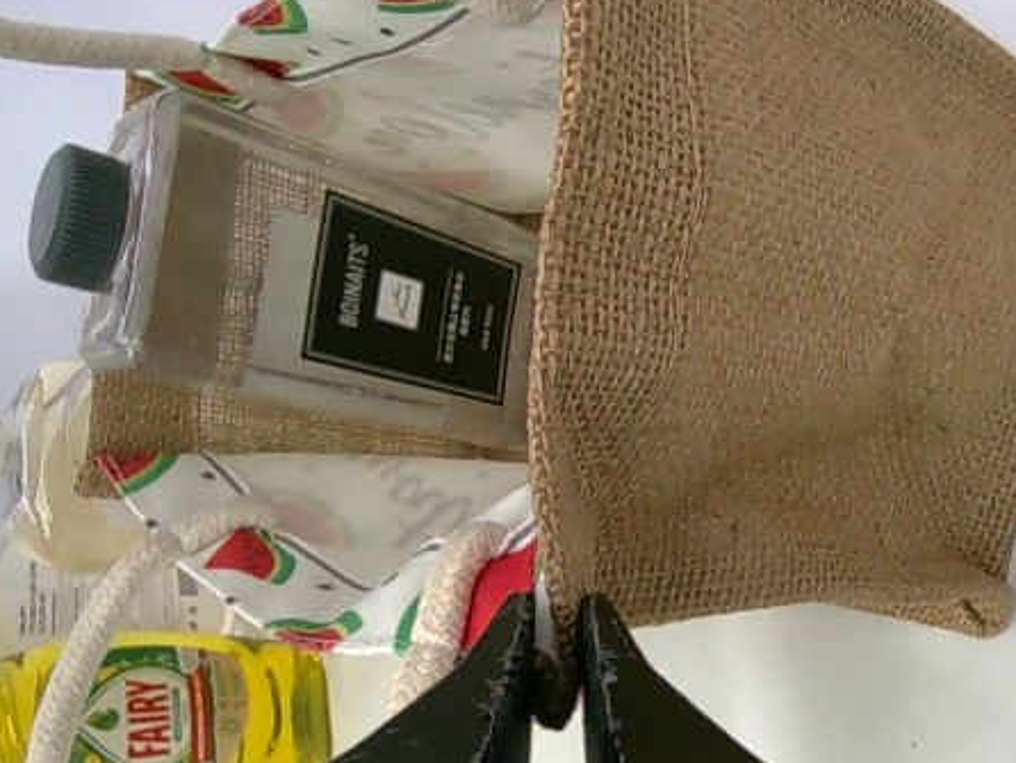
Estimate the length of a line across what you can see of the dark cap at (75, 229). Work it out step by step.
Actual size ≈ 3.4 cm
Edge pixels: (63, 283), (94, 152)
Apparent size = √((94 - 63)² + (283 - 152)²) = 135 px
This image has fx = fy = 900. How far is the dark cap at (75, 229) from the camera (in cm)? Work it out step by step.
Distance from the camera = focal length × actual size / apparent size = 900 × 3.4 / 135 = 22.7 cm
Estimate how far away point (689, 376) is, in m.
0.144
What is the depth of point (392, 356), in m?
0.266
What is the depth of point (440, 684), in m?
0.103
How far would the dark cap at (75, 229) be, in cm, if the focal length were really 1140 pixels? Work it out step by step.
Distance from the camera = focal length × actual size / apparent size = 1140 × 3.4 / 135 = 28.7 cm
